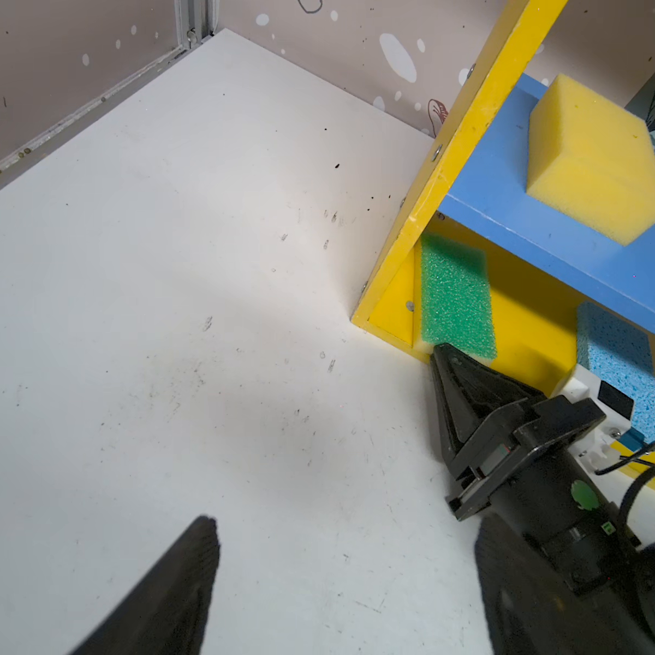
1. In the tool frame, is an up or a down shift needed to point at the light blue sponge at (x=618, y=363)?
Down.
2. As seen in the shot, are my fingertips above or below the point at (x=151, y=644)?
Above.
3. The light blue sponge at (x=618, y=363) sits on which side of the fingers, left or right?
right
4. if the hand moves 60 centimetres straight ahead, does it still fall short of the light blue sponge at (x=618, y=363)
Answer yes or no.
No.
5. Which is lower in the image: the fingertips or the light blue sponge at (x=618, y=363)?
The fingertips.
